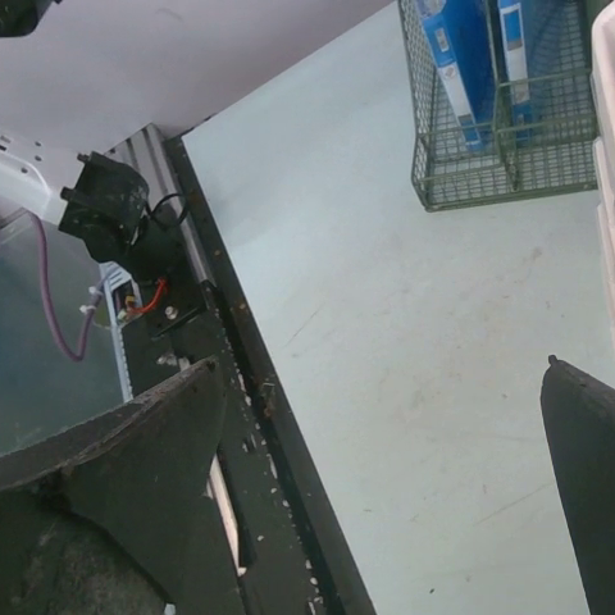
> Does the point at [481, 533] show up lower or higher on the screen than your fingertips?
lower
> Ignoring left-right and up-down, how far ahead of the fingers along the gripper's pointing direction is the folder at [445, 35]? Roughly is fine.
400 mm
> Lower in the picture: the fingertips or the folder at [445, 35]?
the fingertips
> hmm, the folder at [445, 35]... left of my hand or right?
right
